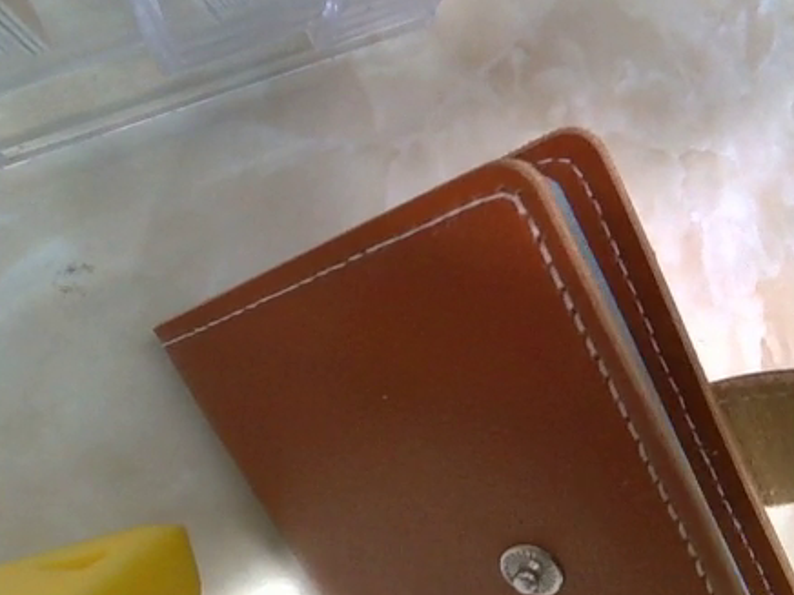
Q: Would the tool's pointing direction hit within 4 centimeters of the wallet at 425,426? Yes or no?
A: yes
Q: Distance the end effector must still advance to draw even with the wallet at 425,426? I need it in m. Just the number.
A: 0.007
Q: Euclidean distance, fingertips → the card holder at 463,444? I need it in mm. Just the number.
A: 18
